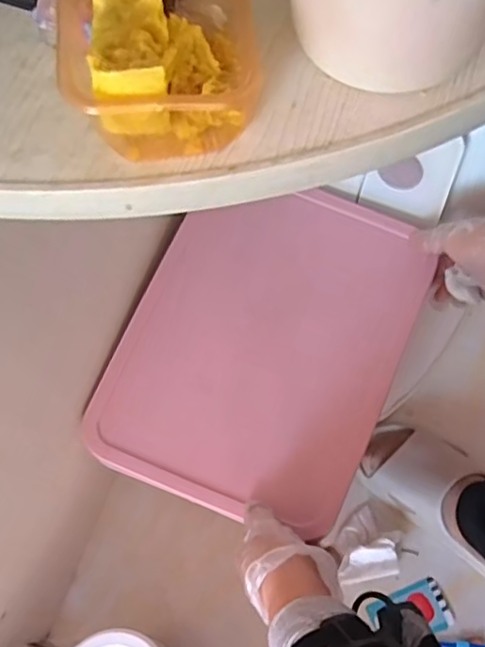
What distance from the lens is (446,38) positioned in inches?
9.39

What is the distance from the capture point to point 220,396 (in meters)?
0.612

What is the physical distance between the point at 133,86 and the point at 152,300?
42.5 centimetres

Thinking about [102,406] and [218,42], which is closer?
[218,42]

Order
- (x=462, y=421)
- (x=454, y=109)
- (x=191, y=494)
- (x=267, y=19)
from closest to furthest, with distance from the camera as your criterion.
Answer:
1. (x=454, y=109)
2. (x=267, y=19)
3. (x=191, y=494)
4. (x=462, y=421)

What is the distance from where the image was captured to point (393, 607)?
377 mm

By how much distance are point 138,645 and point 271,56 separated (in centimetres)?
48.4

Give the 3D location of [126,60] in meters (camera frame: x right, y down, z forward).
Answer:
(-0.039, -0.086, 0.227)

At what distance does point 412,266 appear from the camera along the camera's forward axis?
653mm

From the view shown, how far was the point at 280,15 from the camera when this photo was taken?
0.282 metres

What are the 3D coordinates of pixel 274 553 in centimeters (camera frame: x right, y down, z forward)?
(2.4, 18.0, 43.3)

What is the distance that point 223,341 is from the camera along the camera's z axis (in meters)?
0.640

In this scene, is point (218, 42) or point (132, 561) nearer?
point (218, 42)

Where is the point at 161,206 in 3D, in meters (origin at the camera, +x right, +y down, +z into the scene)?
(-0.033, -0.045, 0.259)

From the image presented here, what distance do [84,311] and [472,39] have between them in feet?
1.285

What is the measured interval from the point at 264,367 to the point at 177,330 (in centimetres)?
10.0

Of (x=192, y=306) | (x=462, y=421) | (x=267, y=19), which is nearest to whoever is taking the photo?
(x=267, y=19)

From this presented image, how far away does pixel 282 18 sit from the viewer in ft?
0.920

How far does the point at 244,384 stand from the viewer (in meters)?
0.626

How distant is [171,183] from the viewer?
9.87 inches

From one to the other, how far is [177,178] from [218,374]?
0.387 meters

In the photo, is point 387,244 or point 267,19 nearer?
point 267,19

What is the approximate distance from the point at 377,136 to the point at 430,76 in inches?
1.21
